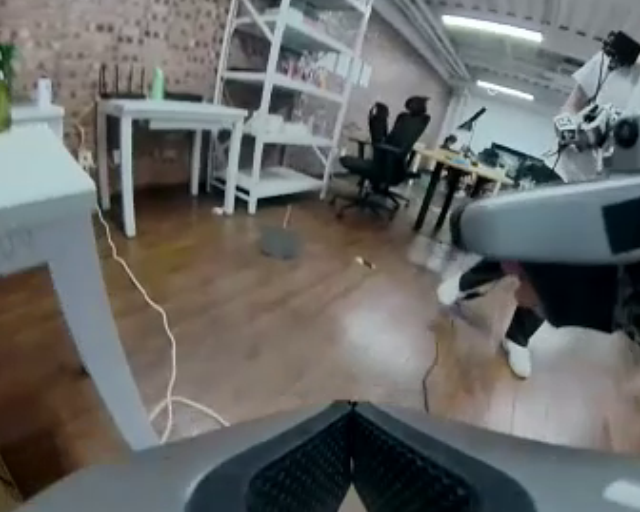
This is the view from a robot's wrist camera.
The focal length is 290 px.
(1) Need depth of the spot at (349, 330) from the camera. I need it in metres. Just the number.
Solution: 1.198
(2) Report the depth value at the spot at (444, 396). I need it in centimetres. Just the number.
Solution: 94.4
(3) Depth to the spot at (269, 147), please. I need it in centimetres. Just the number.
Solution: 271.4
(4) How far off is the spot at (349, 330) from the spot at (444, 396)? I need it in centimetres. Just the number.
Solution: 47.3
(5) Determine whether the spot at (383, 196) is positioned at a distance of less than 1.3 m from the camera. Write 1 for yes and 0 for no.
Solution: 0
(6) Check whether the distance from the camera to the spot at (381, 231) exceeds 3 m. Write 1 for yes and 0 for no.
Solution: 0
